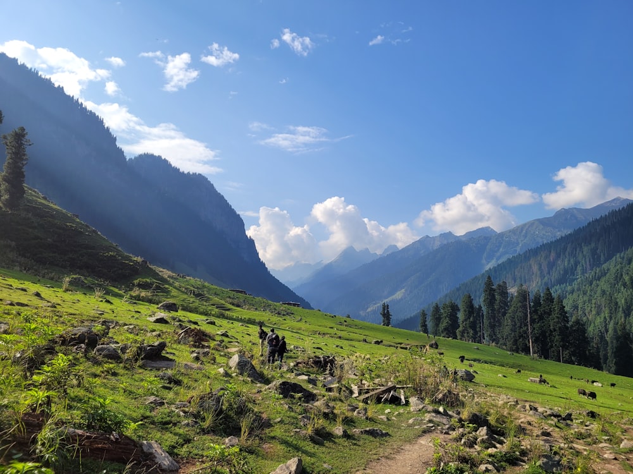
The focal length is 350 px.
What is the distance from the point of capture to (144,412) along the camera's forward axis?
987 centimetres

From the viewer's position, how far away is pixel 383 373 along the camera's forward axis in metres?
23.4

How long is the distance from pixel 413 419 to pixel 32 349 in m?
14.4

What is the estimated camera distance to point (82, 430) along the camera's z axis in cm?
705

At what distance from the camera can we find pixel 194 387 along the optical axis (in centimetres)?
1277

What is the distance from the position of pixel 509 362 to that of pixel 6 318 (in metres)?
62.8

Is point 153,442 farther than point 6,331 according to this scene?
No

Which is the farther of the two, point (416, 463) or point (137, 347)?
point (137, 347)

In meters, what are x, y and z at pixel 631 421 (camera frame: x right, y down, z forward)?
(19.08, 11.22, 21.06)

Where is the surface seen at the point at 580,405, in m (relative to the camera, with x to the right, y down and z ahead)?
(18.86, 12.04, 24.81)

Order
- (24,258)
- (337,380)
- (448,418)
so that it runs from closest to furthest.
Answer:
(448,418), (337,380), (24,258)

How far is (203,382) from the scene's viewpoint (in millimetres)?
13359

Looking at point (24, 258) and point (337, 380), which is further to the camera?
point (24, 258)

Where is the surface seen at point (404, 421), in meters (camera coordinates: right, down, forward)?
(3.88, 8.17, 15.39)

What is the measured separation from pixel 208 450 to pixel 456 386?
16775 millimetres

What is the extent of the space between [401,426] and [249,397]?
671 centimetres

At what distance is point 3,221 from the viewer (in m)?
50.0

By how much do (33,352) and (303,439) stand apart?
8583 millimetres

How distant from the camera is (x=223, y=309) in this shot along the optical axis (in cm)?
5978

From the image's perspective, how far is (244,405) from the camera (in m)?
11.5

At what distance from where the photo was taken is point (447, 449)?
1195 centimetres

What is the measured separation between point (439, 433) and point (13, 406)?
1392cm

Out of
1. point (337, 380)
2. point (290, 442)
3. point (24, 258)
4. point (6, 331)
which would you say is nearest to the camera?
point (290, 442)
